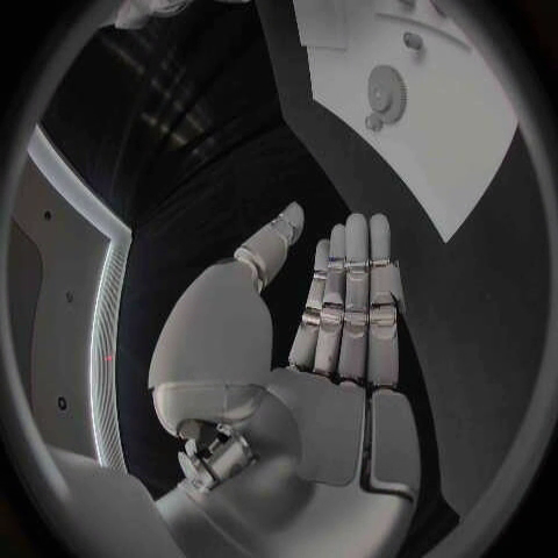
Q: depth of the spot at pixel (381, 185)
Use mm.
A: 220 mm
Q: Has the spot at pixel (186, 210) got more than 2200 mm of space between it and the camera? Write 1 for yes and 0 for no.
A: 0
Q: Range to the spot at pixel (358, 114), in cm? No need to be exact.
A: 18 cm
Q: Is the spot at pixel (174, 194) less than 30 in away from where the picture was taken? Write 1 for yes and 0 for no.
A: 0
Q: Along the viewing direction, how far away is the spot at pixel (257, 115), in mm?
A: 1027 mm
